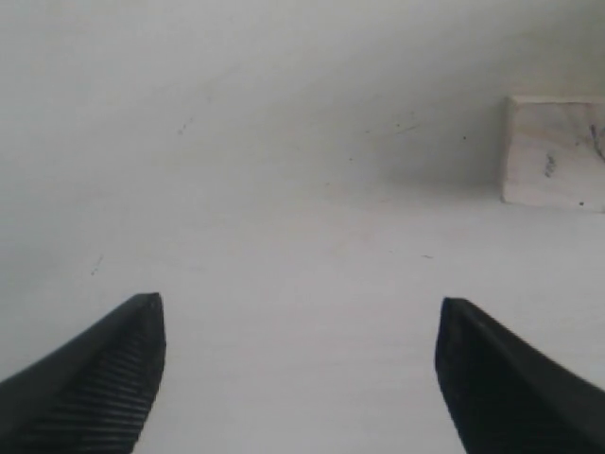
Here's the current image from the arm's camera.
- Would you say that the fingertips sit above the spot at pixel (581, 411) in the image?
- Yes.
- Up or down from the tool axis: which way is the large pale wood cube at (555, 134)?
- Up.
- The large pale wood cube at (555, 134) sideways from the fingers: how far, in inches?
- Right 3.5 inches.
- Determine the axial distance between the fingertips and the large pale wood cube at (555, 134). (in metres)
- 0.066 metres.
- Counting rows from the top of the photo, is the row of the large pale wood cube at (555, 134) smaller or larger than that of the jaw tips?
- Smaller.
